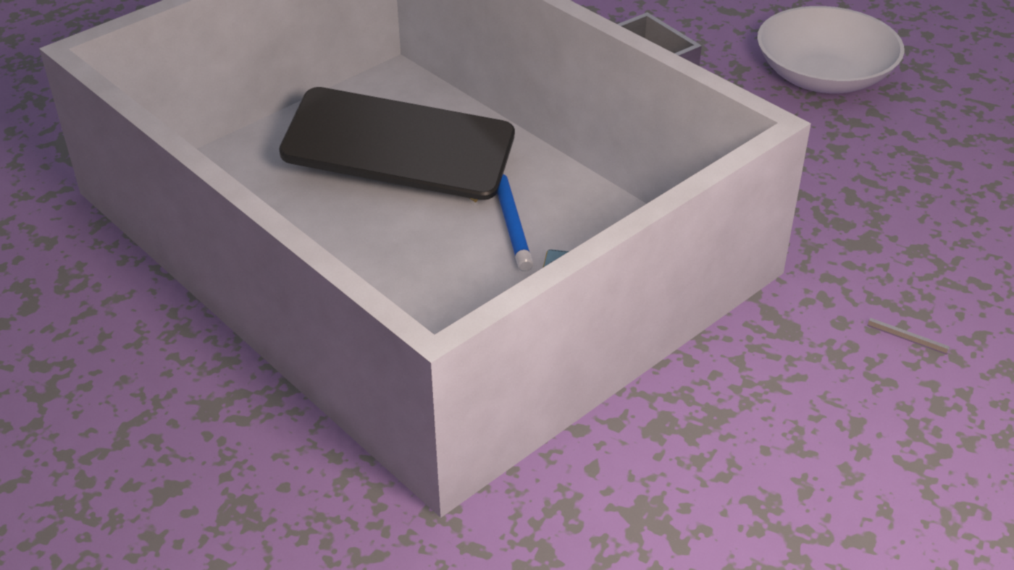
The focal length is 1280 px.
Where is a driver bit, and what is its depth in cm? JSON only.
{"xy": [908, 335], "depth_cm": 80.0}
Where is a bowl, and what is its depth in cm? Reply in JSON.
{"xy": [829, 48], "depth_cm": 105.6}
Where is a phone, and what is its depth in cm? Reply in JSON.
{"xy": [398, 142], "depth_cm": 91.9}
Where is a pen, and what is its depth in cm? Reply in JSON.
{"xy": [514, 226], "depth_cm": 87.0}
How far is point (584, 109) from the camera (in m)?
0.91
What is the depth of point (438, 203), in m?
0.91
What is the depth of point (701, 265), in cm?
76.6
